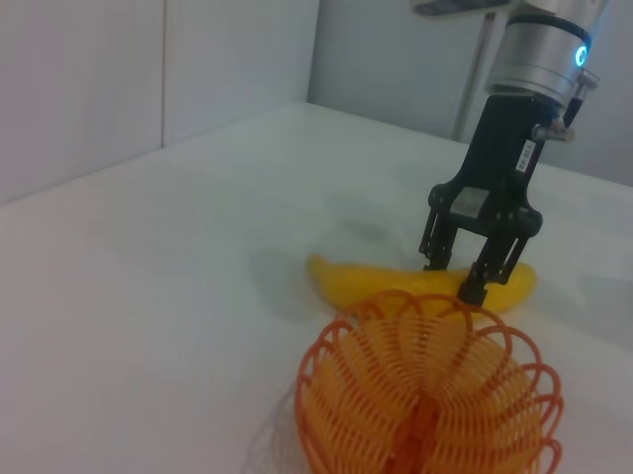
Prompt: In terms of depth, which comes first from the camera: the point at (342, 123) or the point at (67, 116)? Reply in plain English.
Response: Depth-wise, of the point at (342, 123) and the point at (67, 116), the nearer is the point at (67, 116).

Prompt: How far into the scene is the basket @ (426, 394), counting from the camera (cm)? Reply in plain English.
Response: Looking through the camera, the basket @ (426, 394) is about 34.8 centimeters away.

Prompt: Could you tell me how far apart the basket @ (426, 394) and the banana @ (356, 281) really are (cm)? Reply in plain English.
Response: The straight-line distance between the basket @ (426, 394) and the banana @ (356, 281) is 11.1 centimeters.

